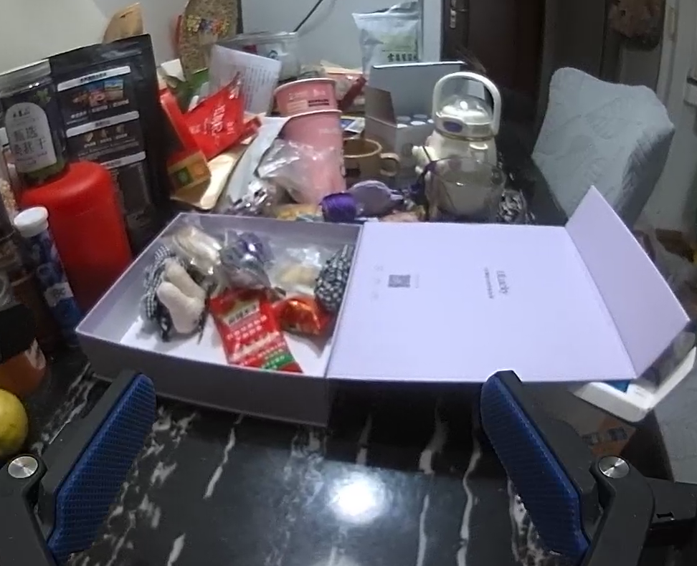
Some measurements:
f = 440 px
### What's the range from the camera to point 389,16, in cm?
About 65.5 cm.

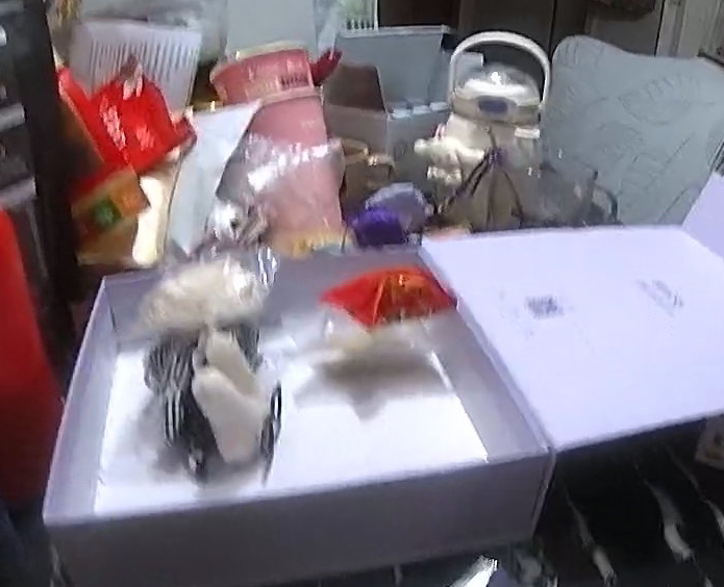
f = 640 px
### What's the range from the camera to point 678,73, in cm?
About 75.0 cm.

